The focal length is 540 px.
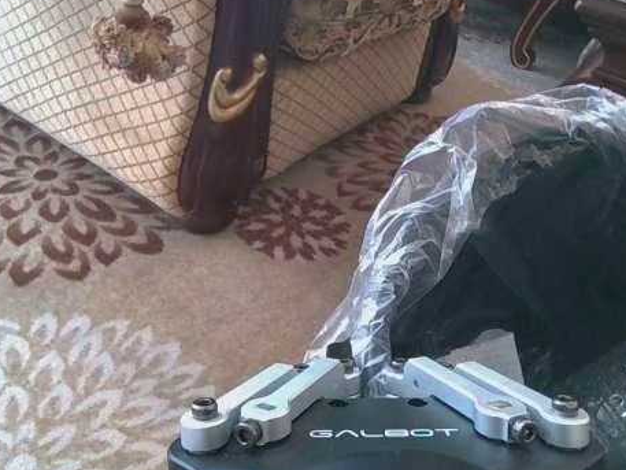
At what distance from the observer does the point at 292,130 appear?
1.001 metres

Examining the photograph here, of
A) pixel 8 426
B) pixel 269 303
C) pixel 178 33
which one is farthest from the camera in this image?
pixel 269 303

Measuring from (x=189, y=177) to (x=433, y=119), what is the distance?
0.824m

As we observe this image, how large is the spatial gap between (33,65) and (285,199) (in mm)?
491

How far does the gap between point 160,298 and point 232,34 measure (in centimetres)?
39.5

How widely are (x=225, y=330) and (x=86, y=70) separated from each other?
0.461 meters

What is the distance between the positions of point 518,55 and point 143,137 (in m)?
1.519

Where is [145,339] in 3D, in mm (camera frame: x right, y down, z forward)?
(-231, 144, 760)

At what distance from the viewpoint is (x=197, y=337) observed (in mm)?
774

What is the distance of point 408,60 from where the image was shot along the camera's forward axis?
1288 mm

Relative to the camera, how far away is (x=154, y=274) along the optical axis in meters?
0.856

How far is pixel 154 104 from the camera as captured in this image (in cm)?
79.5

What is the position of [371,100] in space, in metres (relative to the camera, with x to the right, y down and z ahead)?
(0.135, -0.307, 1.225)

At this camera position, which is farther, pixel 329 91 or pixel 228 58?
pixel 329 91

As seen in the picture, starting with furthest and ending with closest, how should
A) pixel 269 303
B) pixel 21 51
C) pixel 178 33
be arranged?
pixel 21 51 → pixel 269 303 → pixel 178 33

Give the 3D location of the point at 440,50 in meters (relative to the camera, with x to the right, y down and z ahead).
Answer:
(0.333, -0.483, 1.386)

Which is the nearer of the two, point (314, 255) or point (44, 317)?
point (44, 317)

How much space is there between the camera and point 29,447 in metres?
0.624

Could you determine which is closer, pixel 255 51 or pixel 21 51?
pixel 255 51

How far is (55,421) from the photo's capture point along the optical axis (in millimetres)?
652

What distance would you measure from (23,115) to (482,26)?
6.000 feet

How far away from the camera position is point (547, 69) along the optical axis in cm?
190.4

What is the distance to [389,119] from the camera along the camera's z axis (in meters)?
1.396
